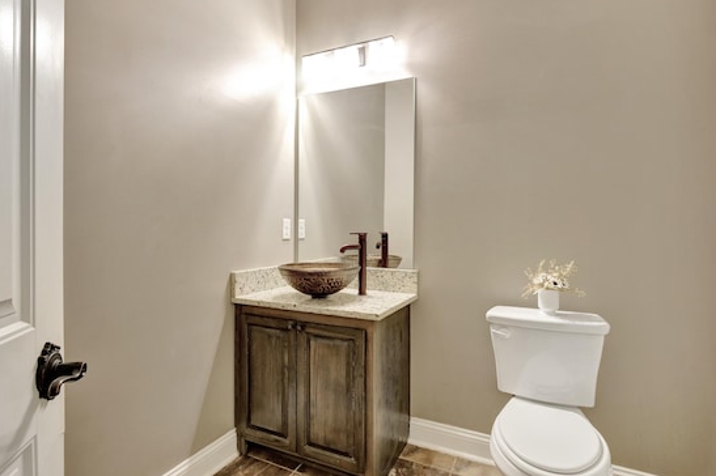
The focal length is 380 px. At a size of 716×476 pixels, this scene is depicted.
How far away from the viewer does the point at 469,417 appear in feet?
6.91

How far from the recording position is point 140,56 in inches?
59.3

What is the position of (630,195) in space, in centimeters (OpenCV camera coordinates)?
(122, -19, 180)

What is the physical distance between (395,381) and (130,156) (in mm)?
1613

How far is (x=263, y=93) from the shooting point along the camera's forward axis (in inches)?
86.0

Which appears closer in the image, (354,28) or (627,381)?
(627,381)

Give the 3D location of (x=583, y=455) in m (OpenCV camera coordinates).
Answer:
(0.75, 0.73, 1.34)

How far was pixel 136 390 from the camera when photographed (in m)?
1.53

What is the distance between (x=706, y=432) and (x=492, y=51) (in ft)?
6.48

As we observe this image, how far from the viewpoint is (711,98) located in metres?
1.69

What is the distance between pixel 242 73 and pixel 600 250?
2.00 m

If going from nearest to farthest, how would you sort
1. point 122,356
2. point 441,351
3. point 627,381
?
point 122,356 < point 627,381 < point 441,351

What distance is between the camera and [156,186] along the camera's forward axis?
159 centimetres

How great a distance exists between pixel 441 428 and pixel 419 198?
1278 millimetres

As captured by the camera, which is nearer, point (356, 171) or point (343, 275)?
point (343, 275)

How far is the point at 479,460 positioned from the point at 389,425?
56 centimetres

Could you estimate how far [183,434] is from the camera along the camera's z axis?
174 centimetres

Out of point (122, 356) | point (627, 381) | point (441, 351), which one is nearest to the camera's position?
point (122, 356)

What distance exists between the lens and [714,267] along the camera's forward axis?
1.69m

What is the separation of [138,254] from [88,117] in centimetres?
54

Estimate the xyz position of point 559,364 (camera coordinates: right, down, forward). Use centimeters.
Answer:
(86, 54, 170)

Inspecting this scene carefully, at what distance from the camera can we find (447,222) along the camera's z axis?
6.99 feet

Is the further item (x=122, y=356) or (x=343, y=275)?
(x=343, y=275)
